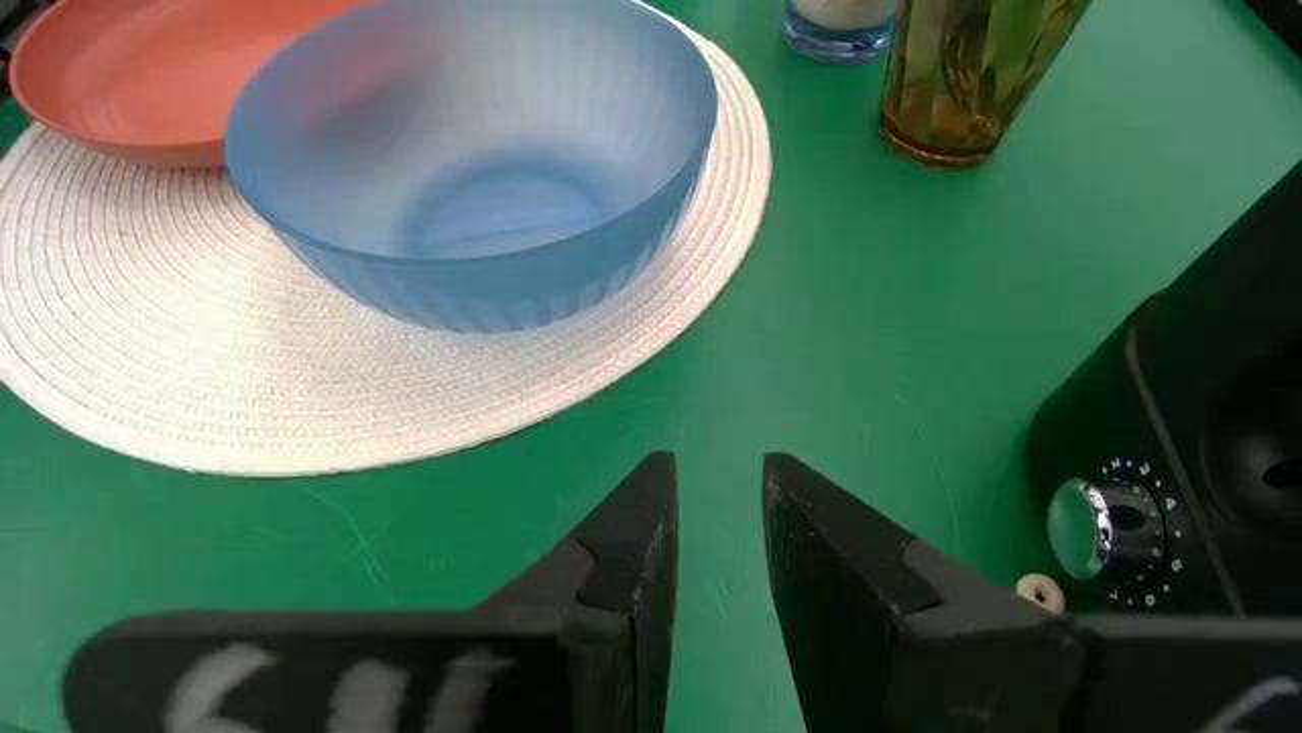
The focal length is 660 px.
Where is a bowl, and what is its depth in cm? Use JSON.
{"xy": [468, 139], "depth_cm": 31.3}
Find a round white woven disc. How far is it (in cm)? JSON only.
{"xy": [188, 349], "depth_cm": 25.5}
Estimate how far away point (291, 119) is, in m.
0.25
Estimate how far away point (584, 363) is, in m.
0.25
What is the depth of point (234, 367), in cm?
25.0
